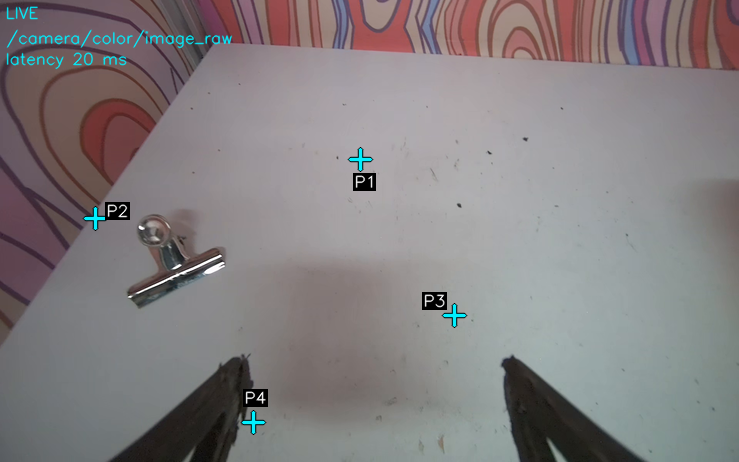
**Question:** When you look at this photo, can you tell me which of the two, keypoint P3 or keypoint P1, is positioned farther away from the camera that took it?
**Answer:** Keypoint P1.

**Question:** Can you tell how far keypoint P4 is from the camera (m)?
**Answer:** 0.157 m.

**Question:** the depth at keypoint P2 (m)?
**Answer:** 0.225 m.

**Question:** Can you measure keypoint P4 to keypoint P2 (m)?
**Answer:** 0.217 m.

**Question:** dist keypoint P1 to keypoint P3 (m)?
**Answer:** 0.161 m.

